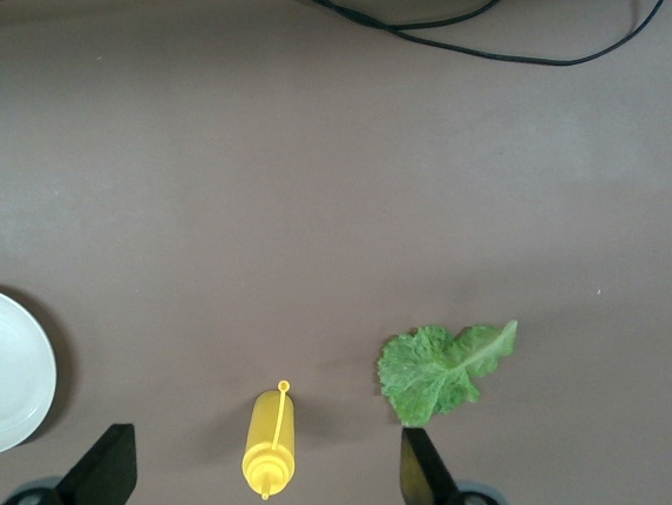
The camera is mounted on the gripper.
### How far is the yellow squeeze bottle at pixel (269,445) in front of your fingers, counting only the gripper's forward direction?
0.238 metres.

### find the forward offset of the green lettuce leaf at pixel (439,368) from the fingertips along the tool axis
0.356 metres.

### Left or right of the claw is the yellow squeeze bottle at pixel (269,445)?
Left.

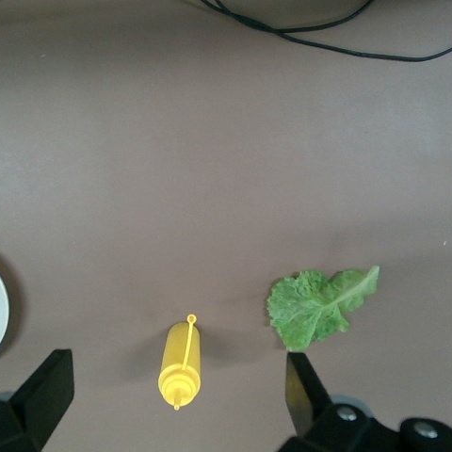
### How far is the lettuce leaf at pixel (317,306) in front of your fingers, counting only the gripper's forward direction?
0.356 metres.

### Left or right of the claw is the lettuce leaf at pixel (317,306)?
Right.

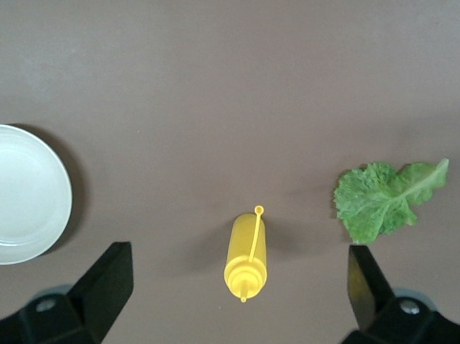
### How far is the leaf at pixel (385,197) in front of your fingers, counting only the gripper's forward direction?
0.356 metres.

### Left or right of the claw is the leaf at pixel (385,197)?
Right.

